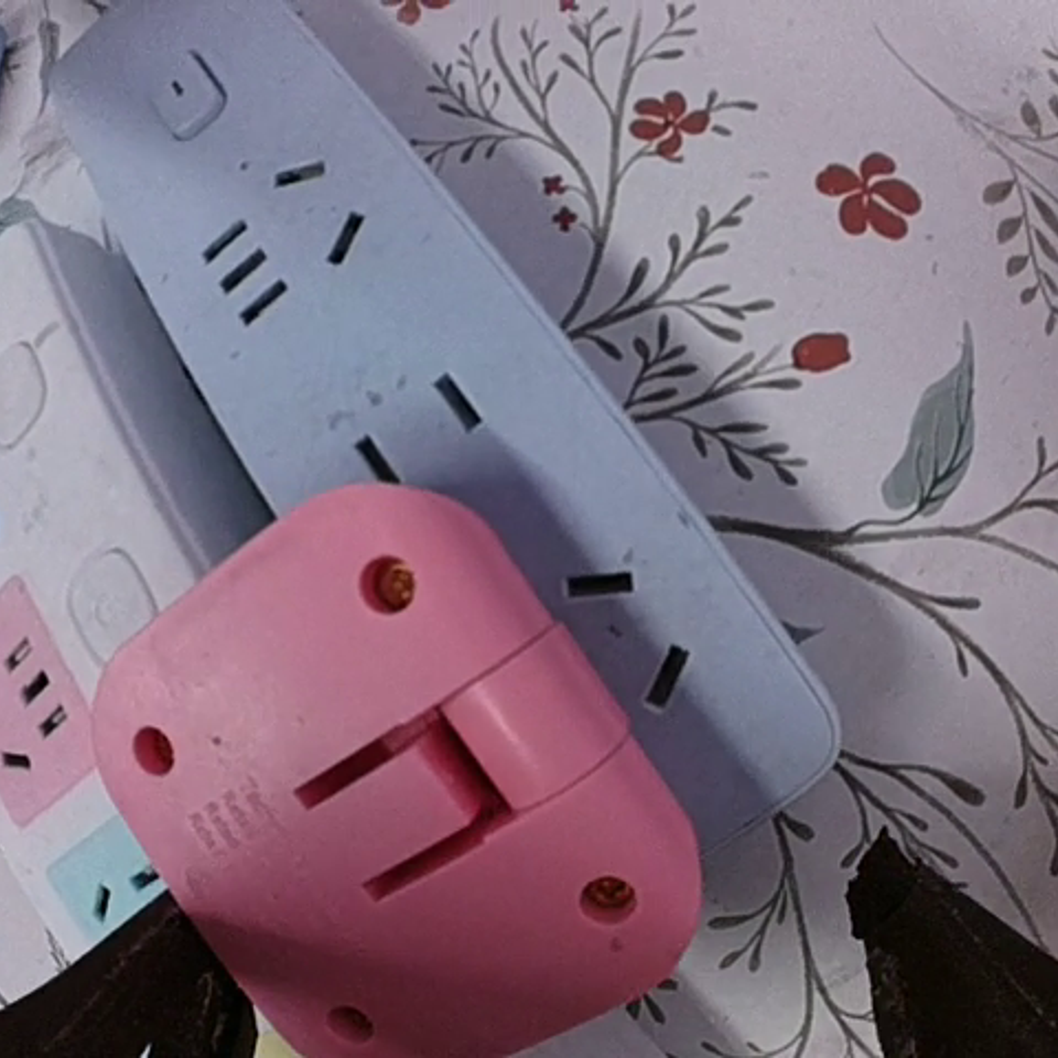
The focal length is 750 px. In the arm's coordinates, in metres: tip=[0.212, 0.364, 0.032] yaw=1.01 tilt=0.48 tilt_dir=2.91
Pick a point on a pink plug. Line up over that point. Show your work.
Pink plug: at (395, 772)
Spot straight below the gripper: (551, 908)
Gap right in the image ≈ -0.012 m
Gap up in the image ≈ 0.027 m
Image right, in the arm's axes = (cos(yaw), sin(yaw)) = (cos(1.01), sin(1.01)) = (0.532, 0.847)
Image up, in the arm's axes = (-sin(yaw), cos(yaw)) = (-0.847, 0.532)
Move = gap right × image right + gap up × image up = -0.012 × (0.532, 0.847) + 0.027 × (-0.847, 0.532) = (-0.029, 0.004) m
Goal = tip + move = (0.212, 0.364) + (-0.029, 0.004) = (0.183, 0.368) m
Distance to move = √((-0.029)² + 0.004²) = 0.029 m
Lined up already (within 0.02 m)? 0.029 ≥ 0.02, so no
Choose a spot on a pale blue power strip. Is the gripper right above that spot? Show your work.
Pale blue power strip: at (386, 331)
Spot straight below the gripper: (551, 908)
Gap right in the image ≈ -0.018 m
Gap up in the image ≈ 0.077 m
Image right, in the arm's axes = (cos(yaw), sin(yaw)) = (cos(1.01), sin(1.01)) = (0.532, 0.847)
Image up, in the arm's axes = (-sin(yaw), cos(yaw)) = (-0.847, 0.532)
Move = gap right × image right + gap up × image up = -0.018 × (0.532, 0.847) + 0.077 × (-0.847, 0.532) = (-0.075, 0.026) m
Goal = tip + move = (0.212, 0.364) + (-0.075, 0.026) = (0.137, 0.390) m
Distance to move = √((-0.075)² + 0.026²) = 0.079 m
Lined up (within 0.02 m)? 0.079 ≥ 0.02, so no
